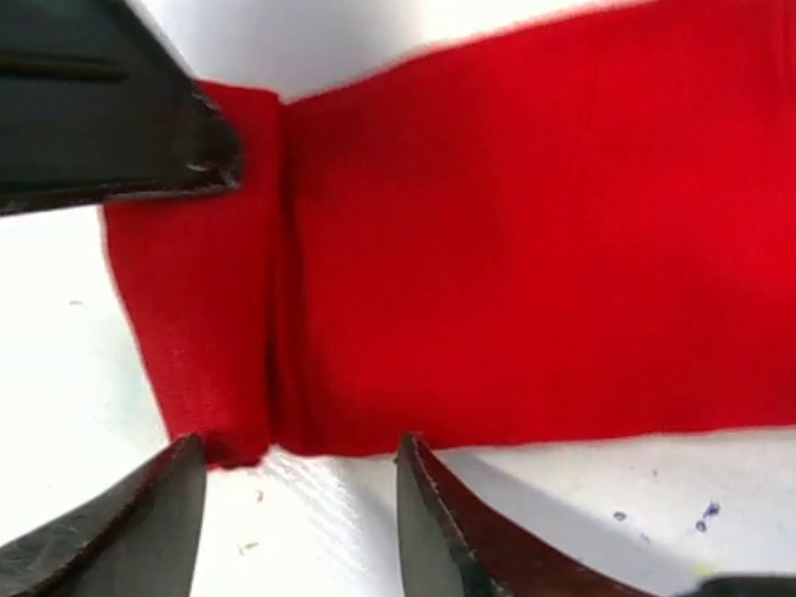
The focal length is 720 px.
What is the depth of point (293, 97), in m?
0.17
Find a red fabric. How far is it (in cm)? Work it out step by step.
Location: (597, 225)
Endpoints: (494, 37), (525, 443)
Size in the image = √((525 - 494)² + (443 - 37)²) = 407 px
Actual size ≈ 8.4 cm
Distance from the camera = focal length × actual size / size in the image = 720 × 8.4 / 407 = 14.9 cm
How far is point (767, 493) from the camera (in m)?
0.14
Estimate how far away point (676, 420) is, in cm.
13.8
